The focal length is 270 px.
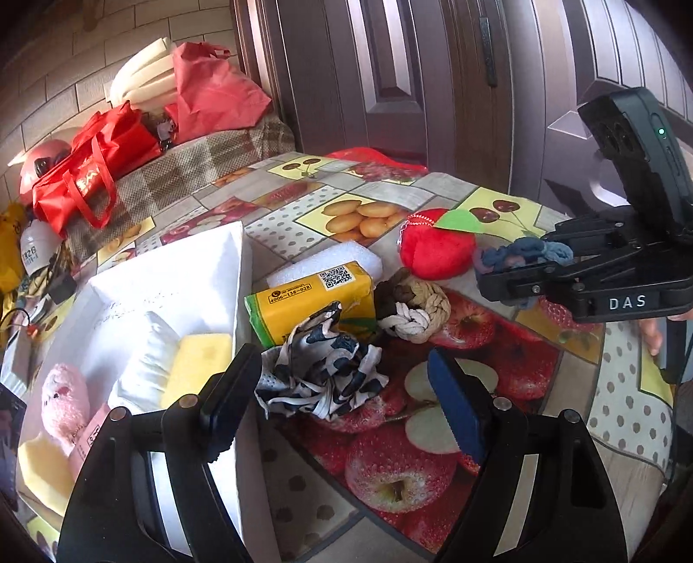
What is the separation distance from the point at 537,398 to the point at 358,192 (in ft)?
1.109

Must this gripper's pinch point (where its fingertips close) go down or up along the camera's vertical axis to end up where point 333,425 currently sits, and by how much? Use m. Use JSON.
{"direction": "down", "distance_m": 0.044}

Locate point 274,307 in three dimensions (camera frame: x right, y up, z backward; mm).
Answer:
(-37, -13, -140)

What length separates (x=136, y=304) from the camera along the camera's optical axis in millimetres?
241

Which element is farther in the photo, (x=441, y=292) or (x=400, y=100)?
(x=400, y=100)

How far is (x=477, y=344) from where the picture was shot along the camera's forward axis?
159mm

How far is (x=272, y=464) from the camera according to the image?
118mm

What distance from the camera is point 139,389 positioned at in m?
0.118

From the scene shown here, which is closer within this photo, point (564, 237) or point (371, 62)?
point (564, 237)

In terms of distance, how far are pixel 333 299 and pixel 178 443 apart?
0.107 meters

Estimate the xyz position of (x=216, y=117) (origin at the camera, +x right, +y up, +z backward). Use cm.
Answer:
(-33.2, 43.7, -54.4)

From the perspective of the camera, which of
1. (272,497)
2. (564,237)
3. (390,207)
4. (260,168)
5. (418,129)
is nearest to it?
(272,497)

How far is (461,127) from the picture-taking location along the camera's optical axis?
1.333ft

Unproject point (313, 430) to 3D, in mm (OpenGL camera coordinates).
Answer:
(-17, -82, -133)

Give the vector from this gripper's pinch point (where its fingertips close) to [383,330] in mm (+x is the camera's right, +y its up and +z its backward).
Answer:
(28, 3, -46)

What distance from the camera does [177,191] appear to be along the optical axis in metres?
0.585

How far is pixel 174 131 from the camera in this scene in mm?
596

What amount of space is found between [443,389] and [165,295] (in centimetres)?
28.2

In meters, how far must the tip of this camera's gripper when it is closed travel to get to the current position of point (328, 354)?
0.008

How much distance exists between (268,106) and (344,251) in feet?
2.034

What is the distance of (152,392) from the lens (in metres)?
0.121

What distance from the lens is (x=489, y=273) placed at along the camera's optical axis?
14.4cm

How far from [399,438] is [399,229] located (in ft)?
0.714

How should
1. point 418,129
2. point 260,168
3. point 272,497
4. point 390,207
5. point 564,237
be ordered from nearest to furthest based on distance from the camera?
point 272,497, point 564,237, point 390,207, point 260,168, point 418,129

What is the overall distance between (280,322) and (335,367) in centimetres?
3.9

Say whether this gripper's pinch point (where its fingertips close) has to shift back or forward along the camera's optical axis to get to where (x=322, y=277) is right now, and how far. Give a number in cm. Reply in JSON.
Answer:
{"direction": "forward", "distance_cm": 2.2}
